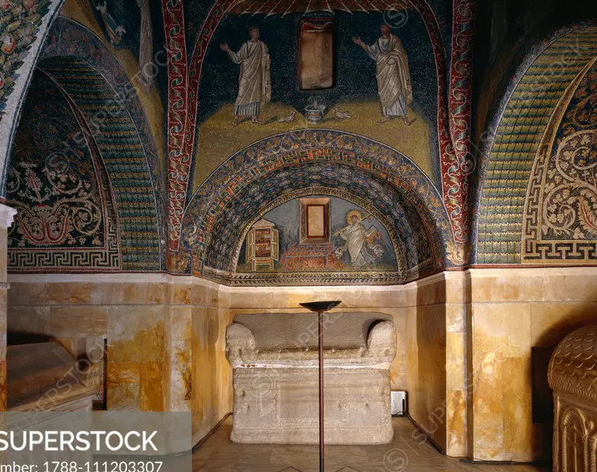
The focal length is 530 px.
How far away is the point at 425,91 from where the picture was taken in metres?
6.43

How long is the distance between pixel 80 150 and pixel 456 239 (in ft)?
14.5

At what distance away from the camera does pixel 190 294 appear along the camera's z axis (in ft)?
22.5

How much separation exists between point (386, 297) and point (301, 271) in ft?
4.87

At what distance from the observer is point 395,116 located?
6.53 meters

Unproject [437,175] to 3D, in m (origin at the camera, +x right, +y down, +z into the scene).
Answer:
(1.68, -0.73, 6.39)

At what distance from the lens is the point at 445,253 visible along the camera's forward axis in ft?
20.8

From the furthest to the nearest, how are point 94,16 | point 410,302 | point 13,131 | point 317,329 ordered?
point 410,302
point 317,329
point 94,16
point 13,131

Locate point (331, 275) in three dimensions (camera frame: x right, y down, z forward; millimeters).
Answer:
(548, 658, 8778)

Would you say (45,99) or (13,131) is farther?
(45,99)

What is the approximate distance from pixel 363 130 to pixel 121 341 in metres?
3.88

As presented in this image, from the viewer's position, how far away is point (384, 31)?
21.3 feet

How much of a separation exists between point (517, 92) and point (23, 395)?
5.35 m

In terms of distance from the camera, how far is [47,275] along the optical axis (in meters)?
6.54

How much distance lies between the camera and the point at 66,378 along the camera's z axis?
5.72 metres

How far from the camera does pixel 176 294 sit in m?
6.62

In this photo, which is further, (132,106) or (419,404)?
(419,404)

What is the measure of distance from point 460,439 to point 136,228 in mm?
4583

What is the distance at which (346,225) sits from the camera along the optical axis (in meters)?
8.78

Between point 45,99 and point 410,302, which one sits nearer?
point 45,99

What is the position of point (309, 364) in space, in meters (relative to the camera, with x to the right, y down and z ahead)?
(0.15, 1.68, 6.91)

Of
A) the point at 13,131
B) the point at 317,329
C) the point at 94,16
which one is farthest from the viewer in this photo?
the point at 317,329

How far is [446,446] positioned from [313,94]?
456 cm
